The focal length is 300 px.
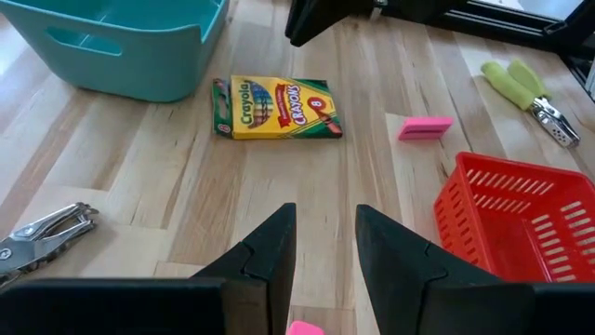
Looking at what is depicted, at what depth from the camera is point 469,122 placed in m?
0.366

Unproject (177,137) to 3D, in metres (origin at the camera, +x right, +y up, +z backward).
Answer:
(-0.113, 0.030, -0.277)

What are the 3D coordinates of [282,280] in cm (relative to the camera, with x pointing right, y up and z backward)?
(-0.4, -2.7, -7.4)

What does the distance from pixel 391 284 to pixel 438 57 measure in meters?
0.454

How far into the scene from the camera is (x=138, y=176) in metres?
0.246

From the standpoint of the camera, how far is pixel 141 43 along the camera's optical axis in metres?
0.234

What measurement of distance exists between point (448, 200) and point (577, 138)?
261 mm

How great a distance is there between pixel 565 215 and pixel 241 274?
0.307 m

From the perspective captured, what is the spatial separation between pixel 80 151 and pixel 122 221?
0.264 ft

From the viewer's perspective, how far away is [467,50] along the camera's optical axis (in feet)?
1.540

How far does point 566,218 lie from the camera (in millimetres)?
252

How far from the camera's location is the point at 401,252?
70 millimetres

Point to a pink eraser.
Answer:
[306,328]

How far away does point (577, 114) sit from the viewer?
42.5cm

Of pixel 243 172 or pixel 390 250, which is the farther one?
pixel 243 172

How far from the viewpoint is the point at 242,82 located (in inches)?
12.52

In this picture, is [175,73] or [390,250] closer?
[390,250]
